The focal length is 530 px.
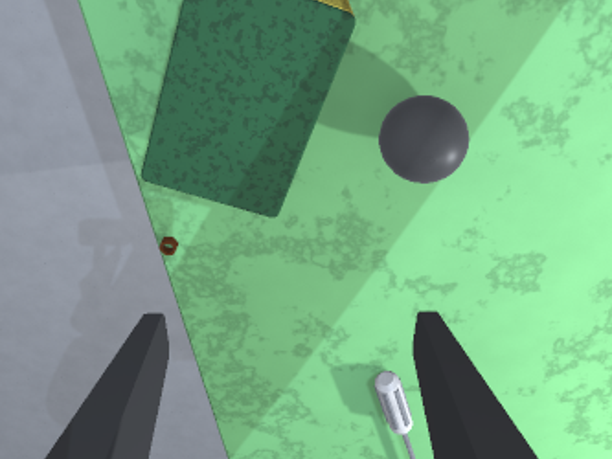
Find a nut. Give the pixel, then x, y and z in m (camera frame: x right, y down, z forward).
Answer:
(168, 241), at (-0.080, 0.006, 0.310)

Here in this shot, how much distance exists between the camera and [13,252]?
4.673 feet

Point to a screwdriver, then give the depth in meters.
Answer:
(396, 410), 0.381 meters

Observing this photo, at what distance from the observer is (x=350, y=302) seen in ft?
1.135

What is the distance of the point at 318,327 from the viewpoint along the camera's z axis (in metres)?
0.359

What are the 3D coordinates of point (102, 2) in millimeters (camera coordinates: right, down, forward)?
(-95, -106, 234)

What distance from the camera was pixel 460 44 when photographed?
0.247m

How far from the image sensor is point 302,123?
230 millimetres

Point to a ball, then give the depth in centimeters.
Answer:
[423, 138], 23.3 centimeters

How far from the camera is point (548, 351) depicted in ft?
1.227

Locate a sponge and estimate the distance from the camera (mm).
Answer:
(245,83), 219 mm

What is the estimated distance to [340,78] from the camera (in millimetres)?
257

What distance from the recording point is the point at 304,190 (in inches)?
11.64
